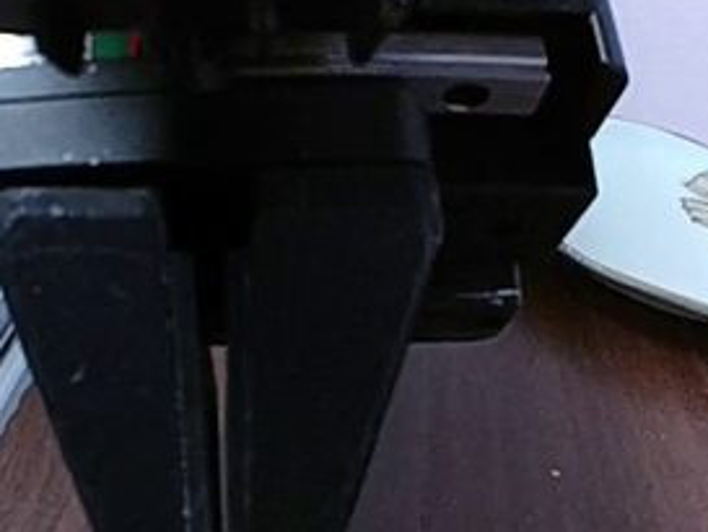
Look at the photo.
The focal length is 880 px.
Query: Need depth of pixel (149, 385) from the camera.
Result: 85 millimetres.
Query: Now find how far pixel (63, 393) is from pixel (509, 247).
Result: 71 millimetres.
Query: Pixel (32, 525) — depth?
Result: 210 millimetres.
Query: How far is pixel (509, 247) from me, looking through this camera?
Result: 130 millimetres.
Query: Would pixel (605, 312) be farther from the viewpoint than pixel (60, 84)?
Result: Yes.
Query: What's the distance to pixel (63, 393) from the camera position?
Result: 84 millimetres.
Query: How far from the camera would you say pixel (47, 68) is?
Result: 89 millimetres.
